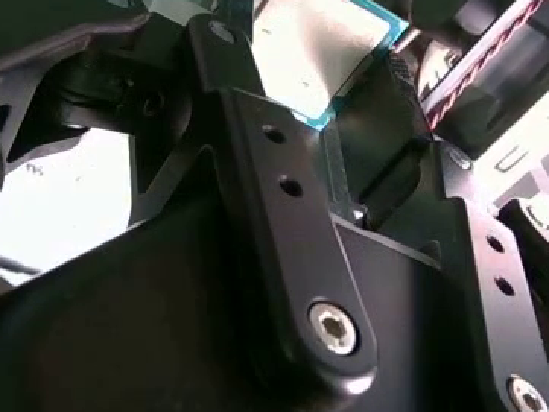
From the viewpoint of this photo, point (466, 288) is 4 inches away.
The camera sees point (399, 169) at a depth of 5 inches.
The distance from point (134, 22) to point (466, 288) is 3 inches.
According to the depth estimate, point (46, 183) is 8 inches from the camera.
